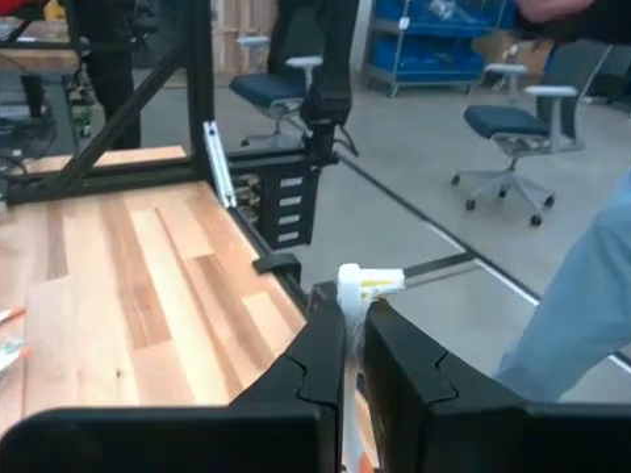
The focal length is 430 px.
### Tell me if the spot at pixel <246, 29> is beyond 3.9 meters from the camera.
Yes.

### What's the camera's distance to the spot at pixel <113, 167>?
0.75 meters.

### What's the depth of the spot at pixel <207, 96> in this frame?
0.71 meters.

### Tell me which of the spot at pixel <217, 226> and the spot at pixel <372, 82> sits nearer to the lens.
The spot at pixel <217, 226>.

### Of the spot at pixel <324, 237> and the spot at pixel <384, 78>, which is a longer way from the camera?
The spot at pixel <384, 78>.

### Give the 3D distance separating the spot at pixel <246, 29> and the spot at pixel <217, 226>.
5.17 meters.

